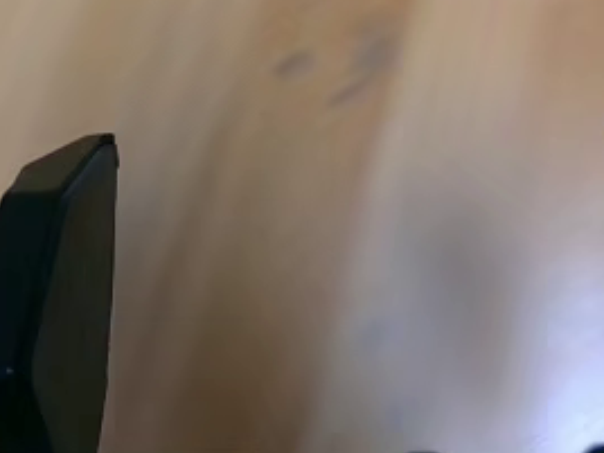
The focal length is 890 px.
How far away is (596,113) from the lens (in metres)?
0.20

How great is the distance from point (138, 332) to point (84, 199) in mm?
97

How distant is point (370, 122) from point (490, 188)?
30 mm

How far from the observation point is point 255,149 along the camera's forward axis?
0.20 metres

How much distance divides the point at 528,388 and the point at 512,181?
45mm

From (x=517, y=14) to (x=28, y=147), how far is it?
0.393 ft

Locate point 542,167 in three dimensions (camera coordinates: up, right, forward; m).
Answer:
(0.014, 0.054, 0.202)

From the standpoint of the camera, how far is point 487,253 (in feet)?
0.65

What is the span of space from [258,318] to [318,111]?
0.161 ft

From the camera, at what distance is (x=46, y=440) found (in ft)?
0.28

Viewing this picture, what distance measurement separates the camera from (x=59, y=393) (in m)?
0.09

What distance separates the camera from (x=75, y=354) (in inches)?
3.83

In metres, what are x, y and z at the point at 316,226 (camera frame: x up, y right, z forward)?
(0.000, 0.003, 0.202)

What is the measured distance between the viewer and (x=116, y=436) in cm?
19.7

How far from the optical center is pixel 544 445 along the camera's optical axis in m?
0.19

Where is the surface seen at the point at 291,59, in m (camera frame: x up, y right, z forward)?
(0.040, -0.002, 0.208)

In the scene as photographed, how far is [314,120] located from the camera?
206 millimetres

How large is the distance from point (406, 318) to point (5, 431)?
0.13 metres
